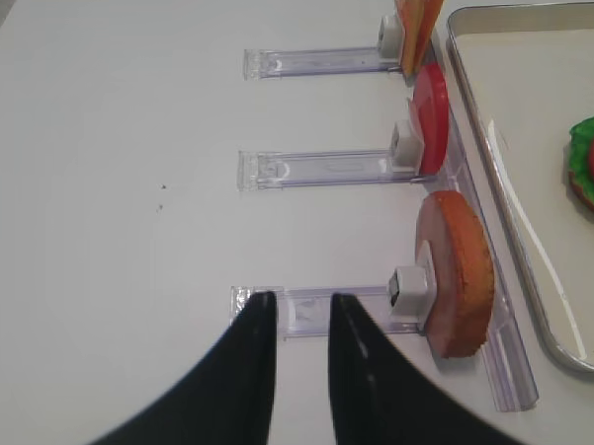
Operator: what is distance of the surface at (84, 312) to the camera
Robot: About 12.7 inches.
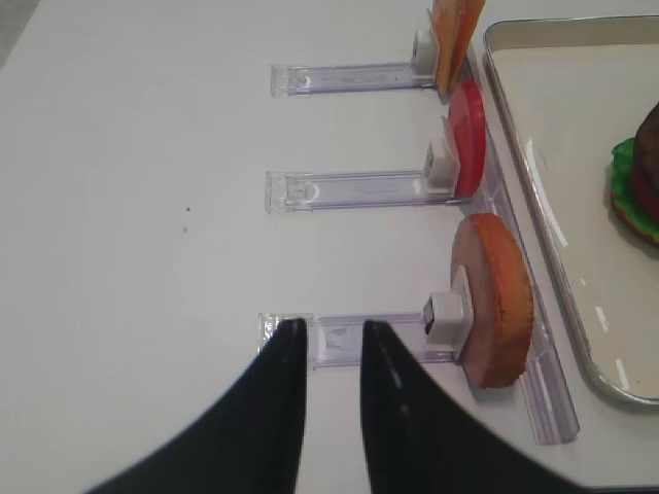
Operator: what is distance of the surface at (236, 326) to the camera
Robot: About 12.4 inches.
